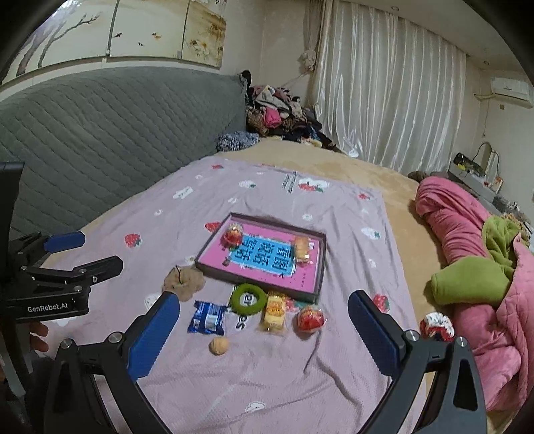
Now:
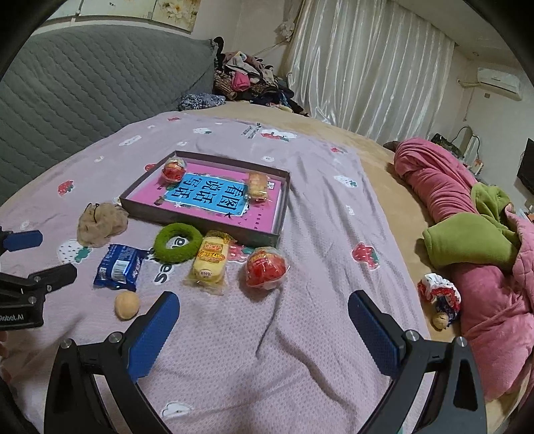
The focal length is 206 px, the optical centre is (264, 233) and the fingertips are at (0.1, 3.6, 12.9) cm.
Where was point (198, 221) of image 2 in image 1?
[260, 281]
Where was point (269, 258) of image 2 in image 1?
[314, 314]
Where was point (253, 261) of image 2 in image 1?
[304, 316]
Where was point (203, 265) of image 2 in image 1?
[271, 319]
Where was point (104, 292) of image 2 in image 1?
[197, 335]
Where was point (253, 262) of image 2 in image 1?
[304, 316]
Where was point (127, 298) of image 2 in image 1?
[222, 342]
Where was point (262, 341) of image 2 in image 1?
[307, 364]
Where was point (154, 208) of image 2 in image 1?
[226, 272]
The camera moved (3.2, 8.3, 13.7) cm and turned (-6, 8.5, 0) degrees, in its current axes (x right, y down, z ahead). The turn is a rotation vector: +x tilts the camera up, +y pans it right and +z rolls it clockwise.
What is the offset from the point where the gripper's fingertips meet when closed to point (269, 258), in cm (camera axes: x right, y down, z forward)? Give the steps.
Match in image 1: (314, 314)
Lens distortion: too large to triangulate
Depth by eye ≈ 23.8 cm
Right of the camera = (x − centre x) × depth / focal length = (269 − 264) × 23.8 / 206 = 0.6 cm
Down from the camera = (y − centre y) × depth / focal length = (258 − 233) × 23.8 / 206 = 2.9 cm
From the fingertips = (right, down, depth) − fingertips = (0.6, 2.9, 23.8) − (0.1, 3.6, 12.9) = (0.5, -0.7, 10.9) cm
Between the fingers? no
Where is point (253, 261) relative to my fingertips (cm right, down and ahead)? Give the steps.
Match in image 1: (304, 316)
Lens distortion: too large to triangulate
Depth by eye ≈ 24.0 cm
Right of the camera = (x − centre x) × depth / focal length = (253 − 264) × 24.0 / 206 = -1.3 cm
Down from the camera = (y − centre y) × depth / focal length = (261 − 233) × 24.0 / 206 = 3.3 cm
From the fingertips = (right, down, depth) − fingertips = (-1.3, 3.3, 24.0) − (0.1, 3.6, 12.9) = (-1.4, -0.3, 11.1) cm
Between the fingers? no
